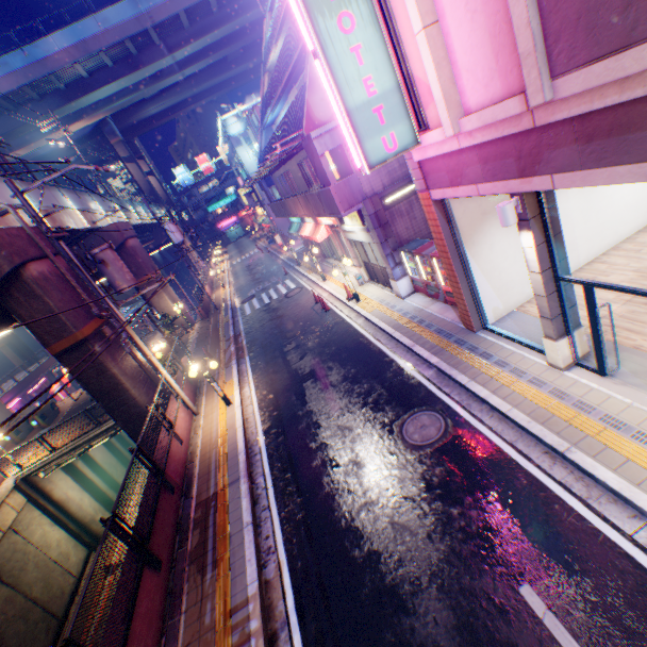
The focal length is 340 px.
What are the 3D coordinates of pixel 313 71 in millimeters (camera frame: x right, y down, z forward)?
(-332, -8407, 11272)

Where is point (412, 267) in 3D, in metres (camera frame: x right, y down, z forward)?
(3.60, -2.26, 13.73)

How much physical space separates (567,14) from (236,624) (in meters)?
10.5

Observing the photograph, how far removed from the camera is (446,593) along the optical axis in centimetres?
547

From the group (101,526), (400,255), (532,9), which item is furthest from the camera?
(101,526)

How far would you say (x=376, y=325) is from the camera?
546 inches

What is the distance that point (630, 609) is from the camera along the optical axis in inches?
174

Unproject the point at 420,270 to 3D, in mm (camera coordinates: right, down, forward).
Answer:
(3715, -2007, 12920)

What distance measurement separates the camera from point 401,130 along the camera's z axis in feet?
23.3

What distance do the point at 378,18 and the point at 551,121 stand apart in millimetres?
3957

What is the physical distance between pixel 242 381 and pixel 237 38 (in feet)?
153

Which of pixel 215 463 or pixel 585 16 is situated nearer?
pixel 585 16

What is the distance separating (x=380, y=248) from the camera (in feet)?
45.3

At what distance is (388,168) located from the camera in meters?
12.9

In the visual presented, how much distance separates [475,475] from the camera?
6.87m

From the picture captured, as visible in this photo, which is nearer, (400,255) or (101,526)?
(400,255)

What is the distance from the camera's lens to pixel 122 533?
7.26 metres

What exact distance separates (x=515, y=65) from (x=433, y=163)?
9.66 ft

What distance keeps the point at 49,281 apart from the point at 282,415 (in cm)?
991

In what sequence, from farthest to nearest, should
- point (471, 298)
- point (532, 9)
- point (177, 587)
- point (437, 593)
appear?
1. point (471, 298)
2. point (177, 587)
3. point (437, 593)
4. point (532, 9)

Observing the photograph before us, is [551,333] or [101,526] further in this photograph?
[101,526]

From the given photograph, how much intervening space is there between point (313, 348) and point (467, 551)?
32.8ft

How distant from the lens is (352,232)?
15.8m
